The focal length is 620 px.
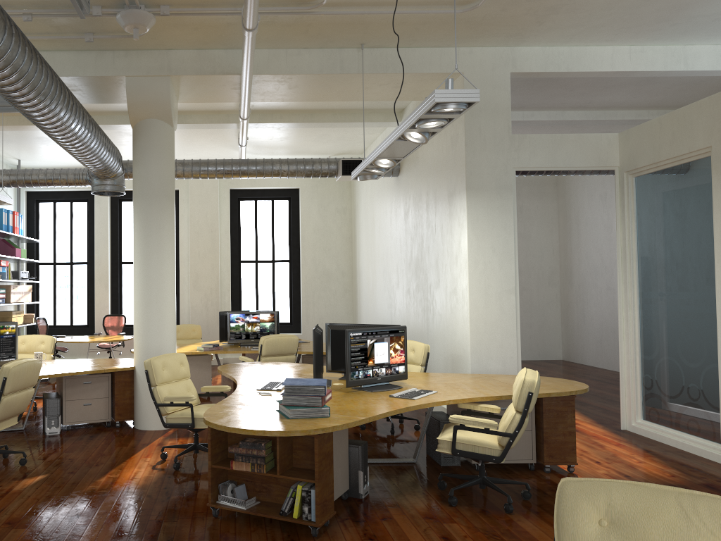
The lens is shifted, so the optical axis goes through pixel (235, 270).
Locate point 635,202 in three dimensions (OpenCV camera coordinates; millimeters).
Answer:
(4513, -767, 7050)

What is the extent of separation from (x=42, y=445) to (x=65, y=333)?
7725mm

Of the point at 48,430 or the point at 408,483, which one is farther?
the point at 48,430

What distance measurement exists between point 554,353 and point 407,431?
8609 mm

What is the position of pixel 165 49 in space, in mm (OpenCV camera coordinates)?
(-810, -2557, 7234)

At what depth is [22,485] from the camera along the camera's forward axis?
210 inches

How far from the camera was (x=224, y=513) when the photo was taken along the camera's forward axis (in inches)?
182

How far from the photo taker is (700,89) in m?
8.90

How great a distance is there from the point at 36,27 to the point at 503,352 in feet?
20.6

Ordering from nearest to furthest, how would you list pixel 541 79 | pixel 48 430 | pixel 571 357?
pixel 48 430, pixel 541 79, pixel 571 357

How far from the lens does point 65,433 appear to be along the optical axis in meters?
7.27

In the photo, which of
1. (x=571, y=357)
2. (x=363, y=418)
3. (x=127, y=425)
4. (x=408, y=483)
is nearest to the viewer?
(x=363, y=418)

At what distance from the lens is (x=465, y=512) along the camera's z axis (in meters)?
4.58

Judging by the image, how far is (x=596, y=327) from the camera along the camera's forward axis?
12.7 meters

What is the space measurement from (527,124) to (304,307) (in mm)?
5976

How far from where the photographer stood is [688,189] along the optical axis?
6.24 meters

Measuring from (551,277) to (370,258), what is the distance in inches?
191

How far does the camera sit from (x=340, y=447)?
4.78 metres

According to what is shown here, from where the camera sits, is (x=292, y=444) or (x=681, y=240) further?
(x=681, y=240)

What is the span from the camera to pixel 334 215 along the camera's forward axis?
14.1 meters

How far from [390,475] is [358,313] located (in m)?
8.09

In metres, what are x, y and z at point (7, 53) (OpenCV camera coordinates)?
(-1.71, -1.63, 4.67)

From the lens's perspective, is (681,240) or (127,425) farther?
(127,425)
